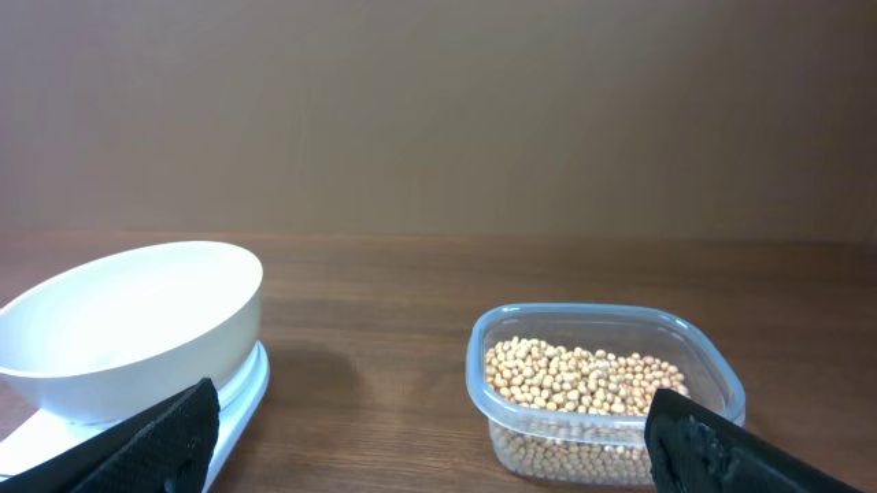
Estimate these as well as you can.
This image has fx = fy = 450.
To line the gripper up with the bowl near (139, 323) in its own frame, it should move 10 inches left and 5 inches down.
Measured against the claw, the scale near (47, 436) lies left.
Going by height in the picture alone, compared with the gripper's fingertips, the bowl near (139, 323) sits higher.
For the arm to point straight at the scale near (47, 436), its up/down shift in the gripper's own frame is 7 inches down.
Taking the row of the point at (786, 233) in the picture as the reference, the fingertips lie below it.
